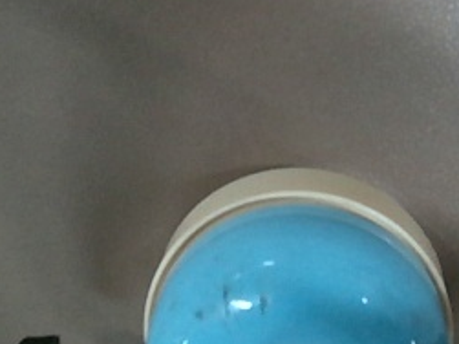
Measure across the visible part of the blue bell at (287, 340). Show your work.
Real span ≈ 5.7 cm
Endpoints: (143, 340), (452, 340)
Span in pixels = 452 - 143 = 309 px
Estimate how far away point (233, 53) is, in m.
0.14
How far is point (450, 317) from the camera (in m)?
0.15
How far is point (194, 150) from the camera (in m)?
0.15
